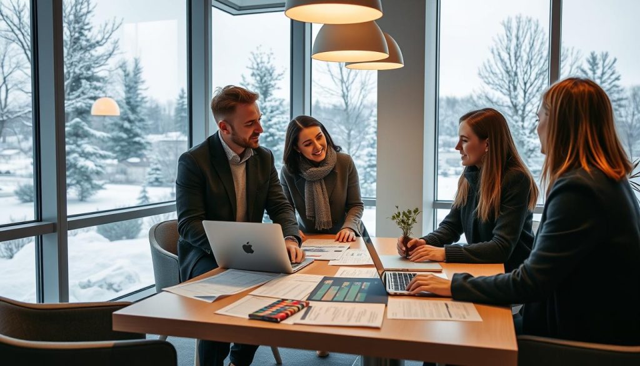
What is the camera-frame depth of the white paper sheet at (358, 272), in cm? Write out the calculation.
Opposite edges: (333, 275), (378, 276)
True span parallel to the image plane ≈ 16.6 cm
Apparent span = √((378 - 333)² + (276 - 275)²) = 45 px
Focal length ≈ 560 px
Depth = focal length × true span / apparent span = 560 × 16.6 / 45 = 206.6 cm
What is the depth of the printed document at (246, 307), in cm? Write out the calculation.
Opposite edges: (215, 312), (278, 299)
True span parallel to the image plane ≈ 18.9 cm
Apparent span = √((278 - 215)² + (312 - 299)²) = 64 px
Depth = focal length × true span / apparent span = 560 × 18.9 / 64 = 165.4 cm
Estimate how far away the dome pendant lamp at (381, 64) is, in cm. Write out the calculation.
Opposite edges: (345, 64), (404, 64)
True span parallel to the image plane ≈ 31.1 cm
Apparent span = 404 - 345 = 59 px
Depth = focal length × true span / apparent span = 560 × 31.1 / 59 = 295.2 cm
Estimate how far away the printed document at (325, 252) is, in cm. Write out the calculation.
Opposite edges: (301, 248), (348, 247)
True span parallel to the image plane ≈ 21.1 cm
Apparent span = √((348 - 301)² + (248 - 247)²) = 47 px
Depth = focal length × true span / apparent span = 560 × 21.1 / 47 = 251.4 cm
